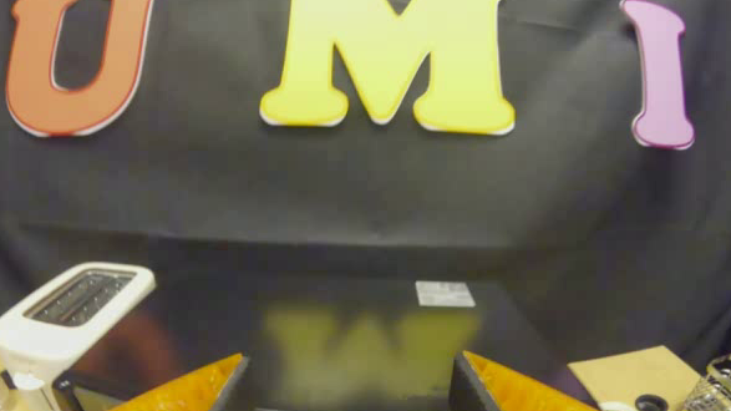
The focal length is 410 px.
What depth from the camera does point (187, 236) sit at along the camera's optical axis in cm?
50.9

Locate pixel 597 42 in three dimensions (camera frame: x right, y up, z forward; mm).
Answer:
(370, 300, 528)

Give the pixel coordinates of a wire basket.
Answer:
(721, 394)

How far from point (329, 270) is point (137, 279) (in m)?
0.25

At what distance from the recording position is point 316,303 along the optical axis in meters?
0.30

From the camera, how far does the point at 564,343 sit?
0.59 metres

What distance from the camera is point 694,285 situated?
1.963 feet

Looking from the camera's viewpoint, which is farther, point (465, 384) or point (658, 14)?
point (658, 14)

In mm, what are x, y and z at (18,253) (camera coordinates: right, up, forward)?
(-561, -84, 478)

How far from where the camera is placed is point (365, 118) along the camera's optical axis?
20.60 inches

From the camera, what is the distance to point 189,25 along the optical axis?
0.48 metres

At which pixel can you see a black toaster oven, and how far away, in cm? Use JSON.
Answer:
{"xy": [348, 350], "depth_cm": 23.7}

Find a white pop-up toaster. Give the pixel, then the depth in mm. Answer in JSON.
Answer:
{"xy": [67, 319], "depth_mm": 277}

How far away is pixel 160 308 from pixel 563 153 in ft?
1.80

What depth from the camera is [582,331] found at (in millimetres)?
593

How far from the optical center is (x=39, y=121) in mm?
459

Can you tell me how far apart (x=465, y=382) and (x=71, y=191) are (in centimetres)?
59.2

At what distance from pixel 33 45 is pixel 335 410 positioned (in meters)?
0.71

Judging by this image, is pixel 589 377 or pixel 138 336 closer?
pixel 138 336

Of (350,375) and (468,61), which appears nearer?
(350,375)
